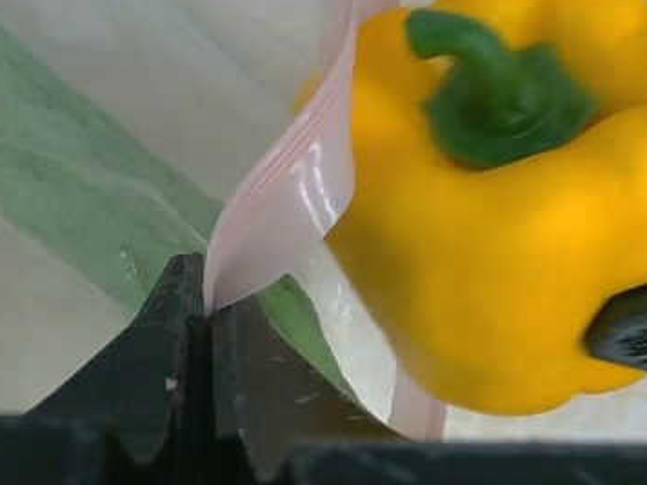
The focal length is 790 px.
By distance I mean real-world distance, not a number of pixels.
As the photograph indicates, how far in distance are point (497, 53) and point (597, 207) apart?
0.094 ft

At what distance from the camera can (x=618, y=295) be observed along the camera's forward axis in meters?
0.138

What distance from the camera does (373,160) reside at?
0.138m

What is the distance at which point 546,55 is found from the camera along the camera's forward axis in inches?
5.43

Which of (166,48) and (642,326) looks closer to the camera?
(642,326)

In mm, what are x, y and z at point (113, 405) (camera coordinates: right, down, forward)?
(-22, 17, 81)

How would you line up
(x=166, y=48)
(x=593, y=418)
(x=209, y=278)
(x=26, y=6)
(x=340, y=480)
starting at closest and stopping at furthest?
(x=340, y=480)
(x=209, y=278)
(x=26, y=6)
(x=166, y=48)
(x=593, y=418)

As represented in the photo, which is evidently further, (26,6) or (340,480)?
(26,6)

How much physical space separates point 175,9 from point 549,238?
0.251 meters

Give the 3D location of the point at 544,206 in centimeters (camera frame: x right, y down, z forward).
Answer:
(3.2, -0.6, 12.1)

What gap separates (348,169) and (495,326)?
34 millimetres

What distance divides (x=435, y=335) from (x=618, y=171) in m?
0.038

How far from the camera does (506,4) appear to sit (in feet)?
0.466

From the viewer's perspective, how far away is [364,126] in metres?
0.142

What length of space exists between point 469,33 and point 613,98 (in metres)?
0.025

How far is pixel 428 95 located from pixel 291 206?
3.4cm

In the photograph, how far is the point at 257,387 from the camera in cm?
9.1

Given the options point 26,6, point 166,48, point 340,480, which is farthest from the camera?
point 166,48

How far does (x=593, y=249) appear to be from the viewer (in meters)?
0.124

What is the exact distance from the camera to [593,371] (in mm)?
148

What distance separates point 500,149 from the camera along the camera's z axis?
0.433ft

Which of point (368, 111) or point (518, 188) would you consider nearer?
point (518, 188)

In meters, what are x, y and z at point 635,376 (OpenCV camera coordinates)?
(0.055, 0.024, 0.154)
